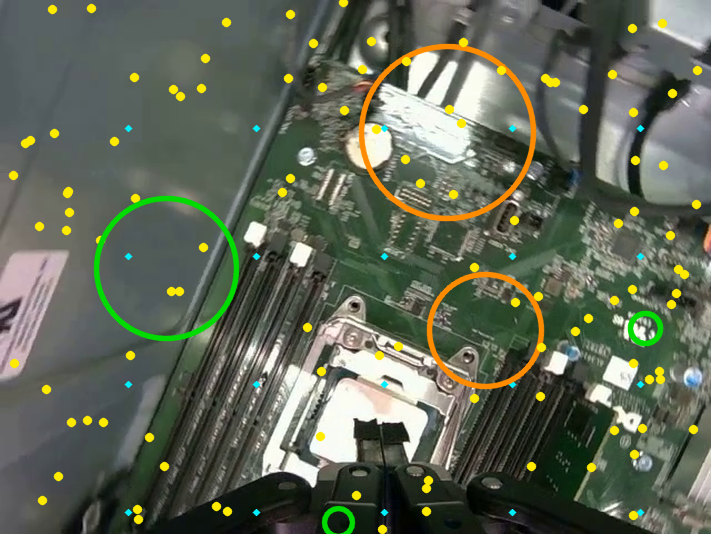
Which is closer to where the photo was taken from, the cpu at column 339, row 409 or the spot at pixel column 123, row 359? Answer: Going with the spot at pixel column 123, row 359.
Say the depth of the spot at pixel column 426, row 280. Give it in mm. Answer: The spot at pixel column 426, row 280 sits about 201 mm away.
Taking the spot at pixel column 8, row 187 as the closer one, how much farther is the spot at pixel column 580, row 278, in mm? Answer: 125 mm behind.
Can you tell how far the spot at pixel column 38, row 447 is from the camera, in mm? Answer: I'd estimate 127 mm.
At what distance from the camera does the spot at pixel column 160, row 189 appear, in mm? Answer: The spot at pixel column 160, row 189 sits about 127 mm away.
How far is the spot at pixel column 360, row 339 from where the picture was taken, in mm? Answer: Roughly 195 mm.
